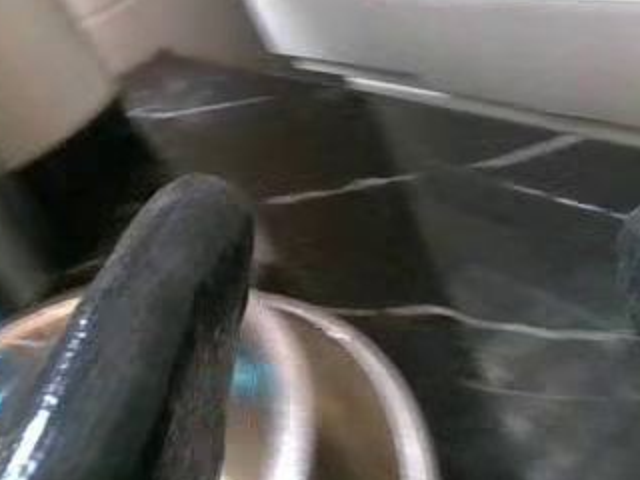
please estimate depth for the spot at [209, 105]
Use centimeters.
It's roughly 43.1 cm from the lens.
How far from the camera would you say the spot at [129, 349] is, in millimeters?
Maybe 65 mm.
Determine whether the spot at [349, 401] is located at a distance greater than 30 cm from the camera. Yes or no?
No.
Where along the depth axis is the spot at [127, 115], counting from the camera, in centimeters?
I'd say 46.4 cm.
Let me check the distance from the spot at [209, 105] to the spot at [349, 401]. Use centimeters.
Somewhere around 28.5 cm.
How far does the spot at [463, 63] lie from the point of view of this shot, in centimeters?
Maybe 35.1 cm.
